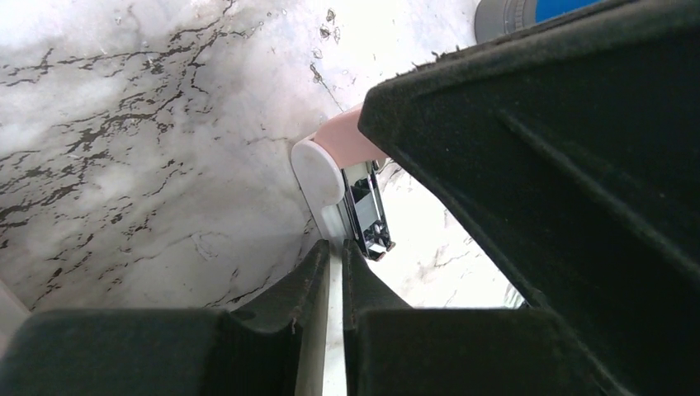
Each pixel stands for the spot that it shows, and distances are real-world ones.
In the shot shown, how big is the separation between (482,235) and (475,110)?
0.085 feet

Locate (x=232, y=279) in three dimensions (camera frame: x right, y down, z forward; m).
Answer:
(-0.044, 0.028, 0.129)

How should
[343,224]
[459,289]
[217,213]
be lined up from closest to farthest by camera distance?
1. [217,213]
2. [343,224]
3. [459,289]

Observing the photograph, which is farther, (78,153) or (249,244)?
(249,244)

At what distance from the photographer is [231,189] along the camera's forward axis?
124 mm

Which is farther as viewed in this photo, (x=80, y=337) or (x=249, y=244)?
(x=249, y=244)

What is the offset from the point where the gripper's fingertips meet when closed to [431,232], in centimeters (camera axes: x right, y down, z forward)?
(5.2, -0.2, 5.7)

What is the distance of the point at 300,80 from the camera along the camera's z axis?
0.135 m

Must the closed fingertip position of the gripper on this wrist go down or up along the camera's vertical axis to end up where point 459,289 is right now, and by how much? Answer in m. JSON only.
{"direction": "down", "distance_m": 0.039}

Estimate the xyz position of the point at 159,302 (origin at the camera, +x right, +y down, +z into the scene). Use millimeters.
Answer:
(-62, 32, 114)

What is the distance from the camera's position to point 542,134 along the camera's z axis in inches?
2.38

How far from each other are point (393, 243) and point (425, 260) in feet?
0.192

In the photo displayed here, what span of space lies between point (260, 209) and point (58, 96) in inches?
2.59

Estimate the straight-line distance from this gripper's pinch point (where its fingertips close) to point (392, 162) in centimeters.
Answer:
5.3

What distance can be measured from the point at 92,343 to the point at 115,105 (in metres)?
0.088

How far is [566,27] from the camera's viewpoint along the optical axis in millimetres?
52

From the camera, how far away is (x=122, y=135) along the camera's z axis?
0.328 ft

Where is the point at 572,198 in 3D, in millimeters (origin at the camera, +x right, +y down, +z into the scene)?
(38, -1, 61)

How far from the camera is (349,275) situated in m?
0.103

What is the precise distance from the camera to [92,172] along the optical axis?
97 mm

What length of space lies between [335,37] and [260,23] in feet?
0.108

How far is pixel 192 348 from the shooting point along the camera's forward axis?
32 millimetres

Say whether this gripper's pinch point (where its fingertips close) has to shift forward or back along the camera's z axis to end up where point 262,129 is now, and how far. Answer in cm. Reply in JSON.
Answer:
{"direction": "back", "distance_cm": 2.2}

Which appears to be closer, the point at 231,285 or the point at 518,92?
the point at 518,92

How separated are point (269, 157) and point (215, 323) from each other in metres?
0.104

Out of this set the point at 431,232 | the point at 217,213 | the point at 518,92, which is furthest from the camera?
the point at 431,232

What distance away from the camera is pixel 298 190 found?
142 millimetres
